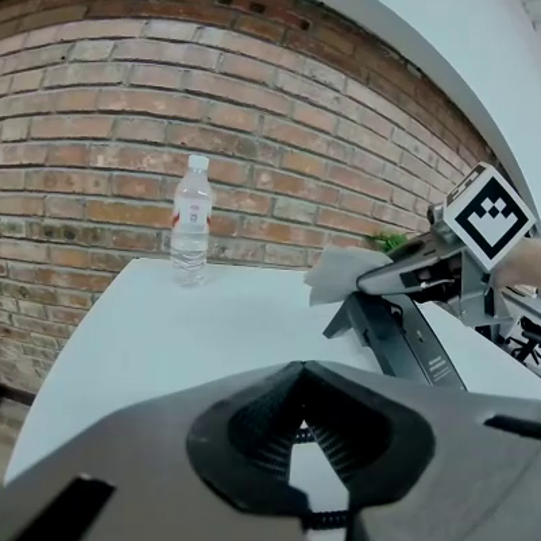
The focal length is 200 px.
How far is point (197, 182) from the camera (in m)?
0.293
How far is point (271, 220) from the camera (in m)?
0.488
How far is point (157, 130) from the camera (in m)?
0.321
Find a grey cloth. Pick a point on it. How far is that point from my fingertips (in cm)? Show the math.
Where the fingertips would meet: pixel (313, 357), depth ≈ 11.0 cm
Grey cloth: pixel (333, 277), depth ≈ 26.4 cm
Forward = object depth - fingertip depth = 26.4 - 11.0 = 15.4 cm
Right of the fingertips ≈ 3.7 cm
Down from the fingertips ≈ -3.6 cm
Distance = √(forward² + right² + down²) = √(15.4² + 3.7² + (-3.6)²) = 16.2 cm
